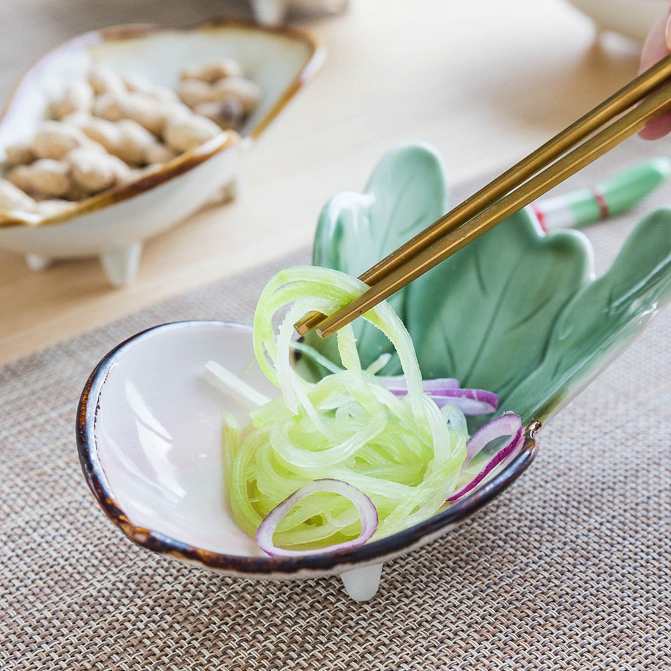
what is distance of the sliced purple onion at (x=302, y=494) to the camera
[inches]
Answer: 12.9 inches.
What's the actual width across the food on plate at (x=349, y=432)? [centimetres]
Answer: 6.8 centimetres.
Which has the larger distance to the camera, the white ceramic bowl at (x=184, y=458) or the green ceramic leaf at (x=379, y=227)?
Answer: The green ceramic leaf.
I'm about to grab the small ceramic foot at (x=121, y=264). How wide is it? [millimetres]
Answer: 15 millimetres.
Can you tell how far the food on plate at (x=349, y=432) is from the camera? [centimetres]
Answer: 35.5 centimetres.
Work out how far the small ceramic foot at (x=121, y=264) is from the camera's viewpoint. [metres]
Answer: 0.501 metres.
